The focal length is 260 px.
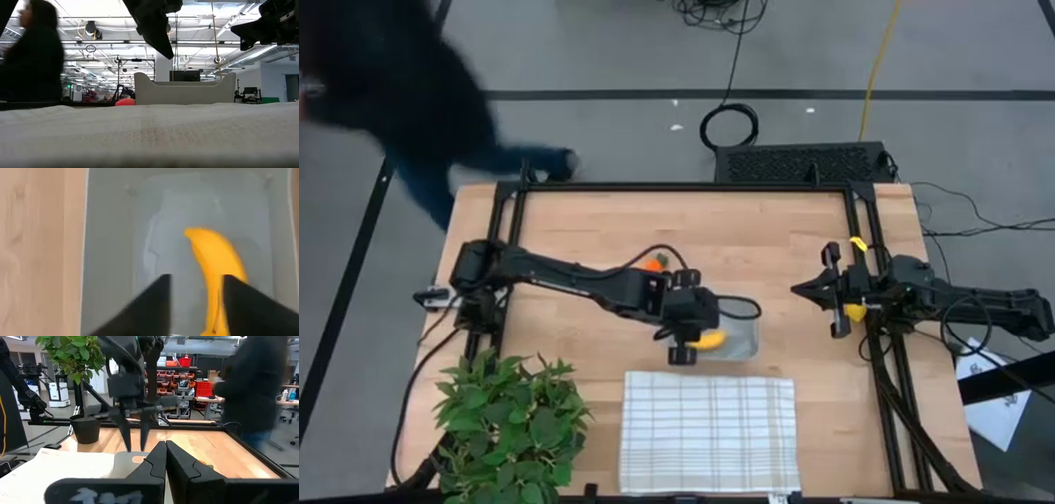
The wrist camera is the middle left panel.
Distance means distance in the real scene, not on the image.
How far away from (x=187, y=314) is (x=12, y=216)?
8.34 inches

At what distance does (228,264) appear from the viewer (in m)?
0.194

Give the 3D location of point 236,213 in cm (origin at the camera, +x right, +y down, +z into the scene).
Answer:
(7.8, -3.4, 22.7)

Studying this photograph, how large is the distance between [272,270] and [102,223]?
14.2 centimetres

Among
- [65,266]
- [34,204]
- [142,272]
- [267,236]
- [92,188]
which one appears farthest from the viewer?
[34,204]

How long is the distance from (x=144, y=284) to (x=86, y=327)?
0.273 ft

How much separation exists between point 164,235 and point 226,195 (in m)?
0.067

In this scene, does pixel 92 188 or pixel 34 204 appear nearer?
pixel 92 188

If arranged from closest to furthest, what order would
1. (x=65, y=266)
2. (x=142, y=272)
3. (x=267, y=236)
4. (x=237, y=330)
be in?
(x=237, y=330) → (x=267, y=236) → (x=142, y=272) → (x=65, y=266)

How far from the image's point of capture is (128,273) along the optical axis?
238 millimetres

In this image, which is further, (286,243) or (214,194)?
(214,194)

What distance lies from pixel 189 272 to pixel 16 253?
0.181 metres

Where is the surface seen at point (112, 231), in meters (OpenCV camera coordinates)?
(-0.028, -0.016, 0.208)

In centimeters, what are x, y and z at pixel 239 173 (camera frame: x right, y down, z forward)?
(8.2, -7.2, 23.0)

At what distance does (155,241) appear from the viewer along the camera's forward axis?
0.800ft

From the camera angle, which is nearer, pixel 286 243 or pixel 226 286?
pixel 226 286

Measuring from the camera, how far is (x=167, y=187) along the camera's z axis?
24.7cm

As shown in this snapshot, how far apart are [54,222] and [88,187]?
11.9 centimetres

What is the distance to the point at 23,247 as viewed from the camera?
0.284 m

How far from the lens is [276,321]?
0.212 ft

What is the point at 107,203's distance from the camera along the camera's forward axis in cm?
20.1

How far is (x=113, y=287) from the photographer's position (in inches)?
8.19

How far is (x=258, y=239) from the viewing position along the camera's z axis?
0.717ft
